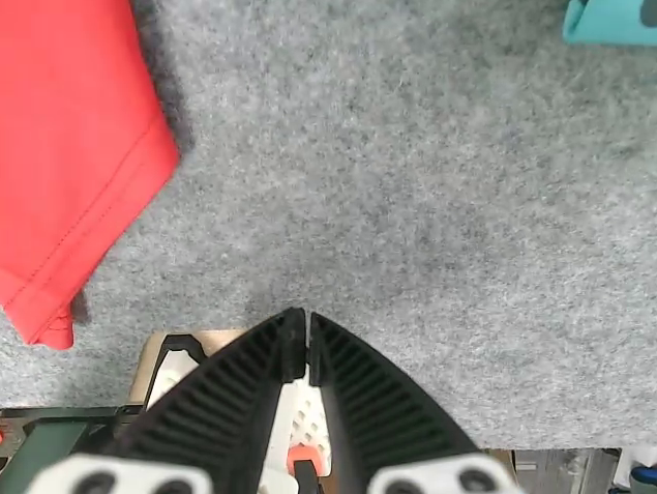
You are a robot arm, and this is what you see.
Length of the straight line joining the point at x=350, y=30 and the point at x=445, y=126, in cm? 4.9 cm
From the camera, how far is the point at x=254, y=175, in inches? 7.5 in
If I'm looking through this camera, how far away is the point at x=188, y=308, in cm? 22.9 cm
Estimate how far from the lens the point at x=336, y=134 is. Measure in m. 0.179 m
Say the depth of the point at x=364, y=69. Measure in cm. 16.6 cm
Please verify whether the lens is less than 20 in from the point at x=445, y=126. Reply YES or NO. YES
